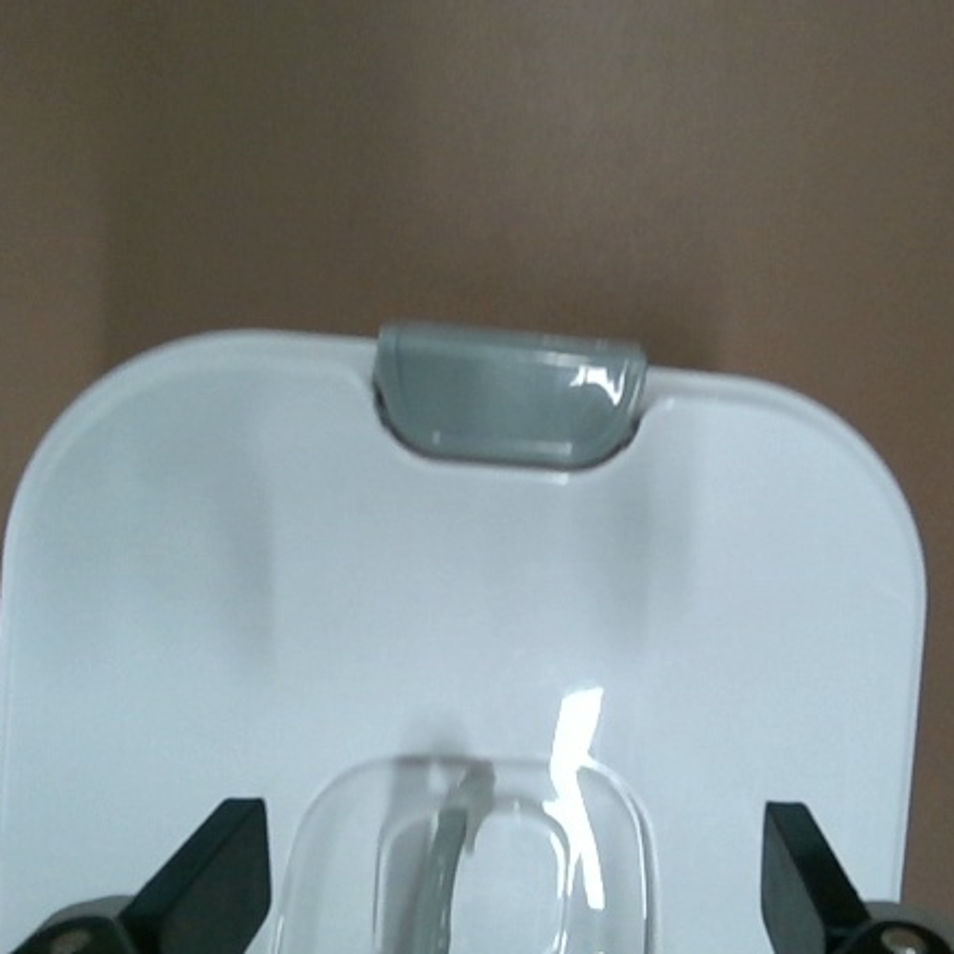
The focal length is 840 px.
In image coordinates where x increases rightward, what sign, negative or positive, does the horizontal displacement from the handle located at (443, 922) to the lid located at (194, 564) have?
negative
Scanning the photo bottom row first and moving up, which gets encountered later, the lid located at (194, 564) or the handle located at (443, 922)?
the lid
Viewed from the camera, which direction does the handle located at (443, 922) move if it trades places with the lid located at (194, 564): right or left?
left
Cutting away the image from the top down, is the lid located at (194, 564) gone before the handle located at (443, 922)?
yes
